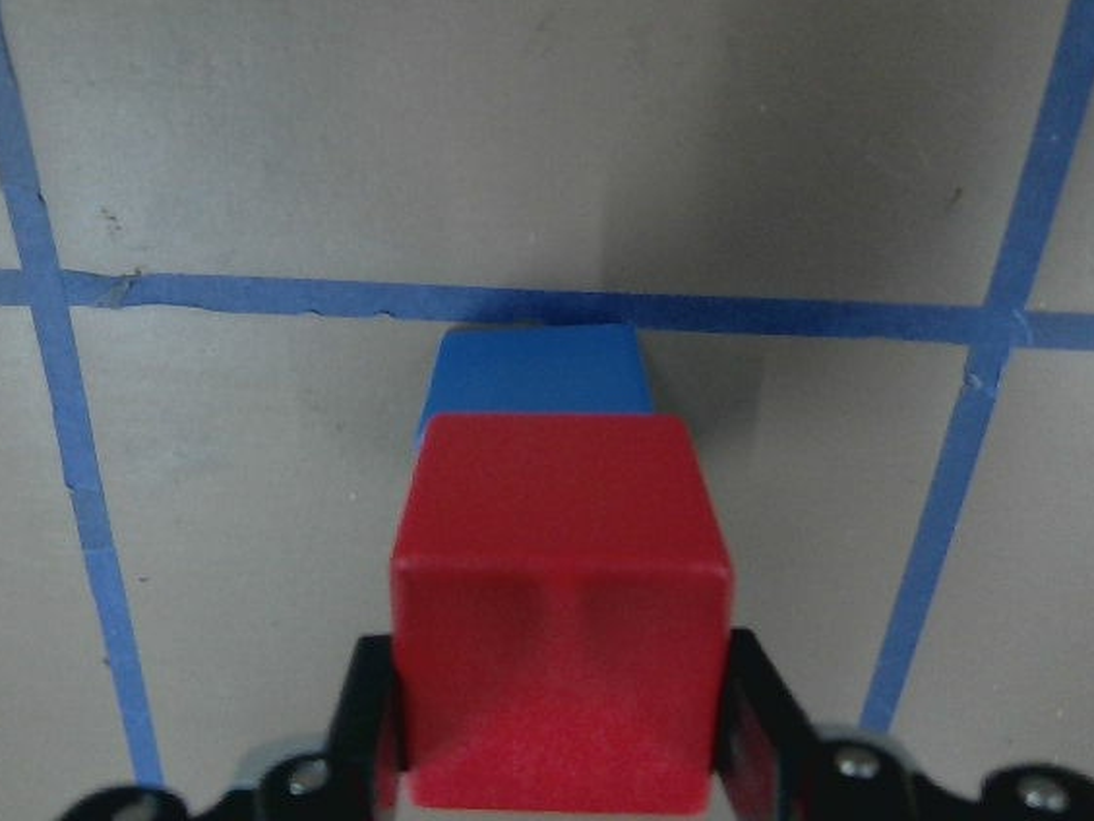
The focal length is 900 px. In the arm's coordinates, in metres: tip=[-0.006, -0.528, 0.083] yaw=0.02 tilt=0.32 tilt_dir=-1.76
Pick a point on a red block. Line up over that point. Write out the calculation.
Red block: at (562, 570)
Where the gripper would land: (554, 686)
Error right in the picture ~ 0.001 m
Error up in the picture ~ 0.036 m
Picture right, in the arm's axes = (cos(yaw), sin(yaw)) = (cos(0.02), sin(0.02)) = (1.000, 0.020)
Picture up, in the arm's axes = (-sin(yaw), cos(yaw)) = (-0.020, 1.000)
Move = error right * picture right + error up * picture up = 0.001 * (1.000, 0.020) + 0.036 * (-0.020, 1.000) = (0.000, 0.036) m
New position = tip + move = (-0.006, -0.528) + (0.000, 0.036) = (-0.006, -0.492) m
Distance to move = sqrt(0.000**2 + 0.036**2) = 0.036 m
Lined up already (within 0.02 m)? 0.036 >= 0.02, so no
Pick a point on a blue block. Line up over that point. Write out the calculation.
Blue block: at (541, 370)
Where the gripper would land: (554, 686)
Error right in the picture ~ -0.003 m
Error up in the picture ~ 0.034 m
Picture right, in the arm's axes = (cos(yaw), sin(yaw)) = (cos(0.02), sin(0.02)) = (1.000, 0.020)
Picture up, in the arm's axes = (-sin(yaw), cos(yaw)) = (-0.020, 1.000)
Move = error right * picture right + error up * picture up = -0.003 * (1.000, 0.020) + 0.034 * (-0.020, 1.000) = (-0.004, 0.034) m
New position = tip + move = (-0.006, -0.528) + (-0.004, 0.034) = (-0.010, -0.494) m
Distance to move = sqrt((-0.004)**2 + 0.034**2) = 0.034 m
Lined up already (within 0.02 m)? 0.034 >= 0.02, so no
